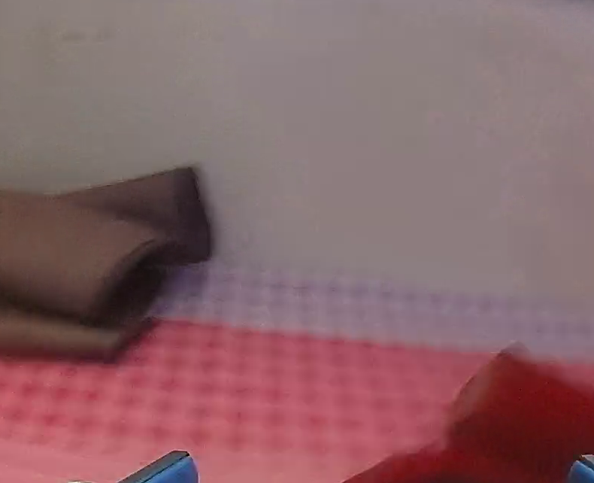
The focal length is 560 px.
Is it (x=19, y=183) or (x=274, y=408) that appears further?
(x=19, y=183)

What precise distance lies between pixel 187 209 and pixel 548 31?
14.18 inches

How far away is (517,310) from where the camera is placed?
0.51m

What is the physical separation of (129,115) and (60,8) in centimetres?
14.3

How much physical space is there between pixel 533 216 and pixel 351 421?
0.882ft

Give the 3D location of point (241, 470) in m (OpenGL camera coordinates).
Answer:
(-0.036, -0.134, -0.314)

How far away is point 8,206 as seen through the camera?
0.48 m

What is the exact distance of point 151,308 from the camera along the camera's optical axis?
1.505 feet

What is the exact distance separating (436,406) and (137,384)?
0.709 feet

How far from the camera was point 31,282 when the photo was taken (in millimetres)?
407

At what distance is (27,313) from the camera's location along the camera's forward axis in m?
0.41

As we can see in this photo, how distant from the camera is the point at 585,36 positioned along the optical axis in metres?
0.44

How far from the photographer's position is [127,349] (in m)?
0.42

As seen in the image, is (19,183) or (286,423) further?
(19,183)

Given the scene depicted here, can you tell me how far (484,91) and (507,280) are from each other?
183mm

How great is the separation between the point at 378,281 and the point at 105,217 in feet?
0.86

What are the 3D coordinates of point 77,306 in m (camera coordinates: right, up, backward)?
(-0.165, -0.043, -0.394)

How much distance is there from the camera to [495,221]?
1.643 ft

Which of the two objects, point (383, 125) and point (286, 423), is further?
point (383, 125)

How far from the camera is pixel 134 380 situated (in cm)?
38.4

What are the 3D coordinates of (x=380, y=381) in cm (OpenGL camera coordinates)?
(6.2, -10.4, -41.0)
